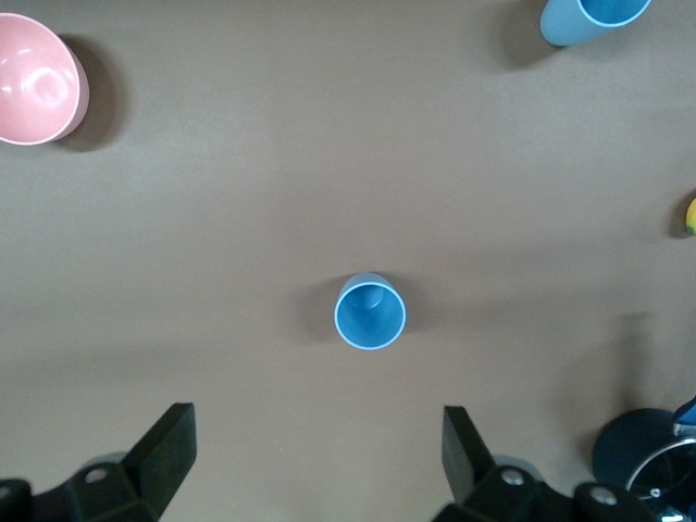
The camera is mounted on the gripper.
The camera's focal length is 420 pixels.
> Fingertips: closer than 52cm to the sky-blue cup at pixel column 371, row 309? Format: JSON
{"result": true}
